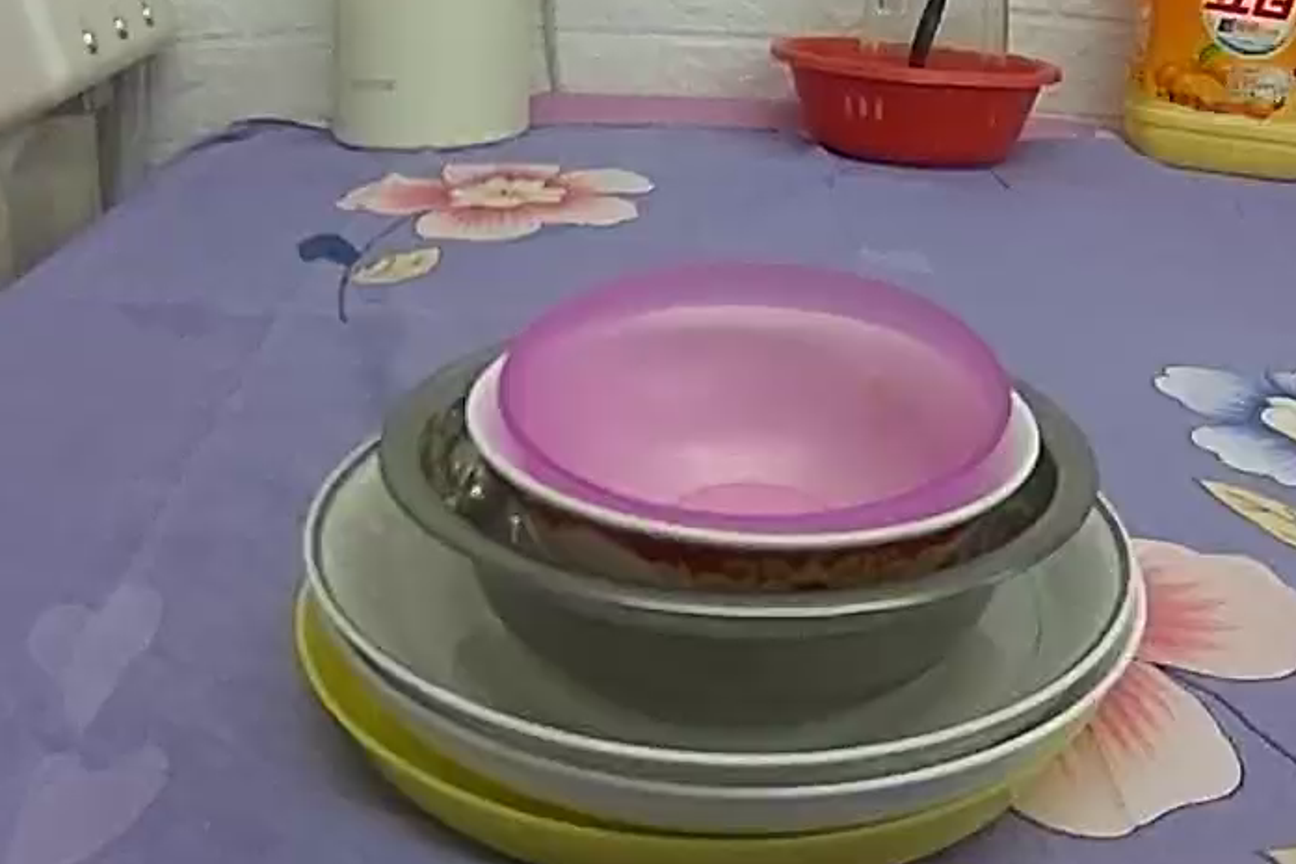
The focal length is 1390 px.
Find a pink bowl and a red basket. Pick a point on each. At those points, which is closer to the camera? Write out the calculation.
Pink bowl: at (753, 413), depth: about 28.3 cm
Red basket: at (913, 95), depth: about 78.8 cm
Comparison: 28.3 < 78.8
Closer to the camera: pink bowl
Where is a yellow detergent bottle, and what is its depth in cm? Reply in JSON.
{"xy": [1241, 10], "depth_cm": 85.0}
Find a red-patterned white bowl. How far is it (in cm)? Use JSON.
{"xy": [739, 549], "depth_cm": 23.2}
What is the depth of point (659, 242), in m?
0.62
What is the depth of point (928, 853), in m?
0.25
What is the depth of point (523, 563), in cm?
23.5
